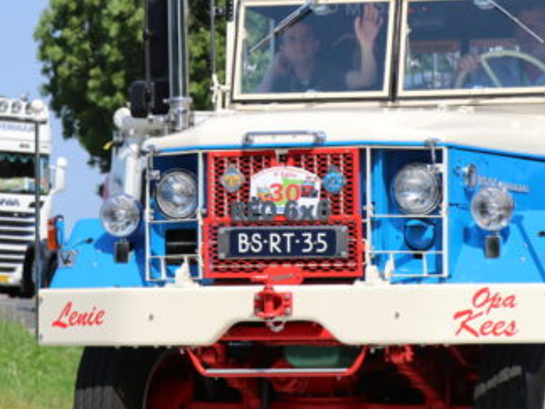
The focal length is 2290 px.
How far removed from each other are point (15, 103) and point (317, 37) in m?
28.7

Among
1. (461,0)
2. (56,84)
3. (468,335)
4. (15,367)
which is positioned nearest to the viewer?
(468,335)

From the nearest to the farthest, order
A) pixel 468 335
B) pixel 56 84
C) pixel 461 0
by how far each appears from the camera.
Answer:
pixel 468 335 < pixel 461 0 < pixel 56 84

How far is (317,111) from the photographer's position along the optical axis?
12.3 m

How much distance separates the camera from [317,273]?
36.5 ft

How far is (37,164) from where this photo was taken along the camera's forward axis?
11741 millimetres

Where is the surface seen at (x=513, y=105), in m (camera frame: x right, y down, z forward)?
(1.31, -0.54, 12.35)

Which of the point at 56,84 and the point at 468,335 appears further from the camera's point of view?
the point at 56,84

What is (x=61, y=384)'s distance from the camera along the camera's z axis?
22.9 m

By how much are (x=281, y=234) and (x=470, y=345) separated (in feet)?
3.58

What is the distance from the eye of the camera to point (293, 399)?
11.6 metres

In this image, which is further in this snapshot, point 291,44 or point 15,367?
point 15,367

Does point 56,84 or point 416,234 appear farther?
point 56,84

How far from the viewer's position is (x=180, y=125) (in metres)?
12.3

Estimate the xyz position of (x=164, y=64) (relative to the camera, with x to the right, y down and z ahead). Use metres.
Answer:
(-0.61, -0.78, 12.80)

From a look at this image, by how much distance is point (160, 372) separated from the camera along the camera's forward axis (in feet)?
39.8

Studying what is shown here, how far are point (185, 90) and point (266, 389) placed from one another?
1752 mm

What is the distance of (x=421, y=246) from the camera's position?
1110cm

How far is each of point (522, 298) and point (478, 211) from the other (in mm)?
538

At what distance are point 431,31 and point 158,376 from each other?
245cm

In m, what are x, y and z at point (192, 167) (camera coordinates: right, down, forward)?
(-0.40, -0.19, 11.52)

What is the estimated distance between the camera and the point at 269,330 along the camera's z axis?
1105 centimetres

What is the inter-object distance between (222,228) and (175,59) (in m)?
1.35
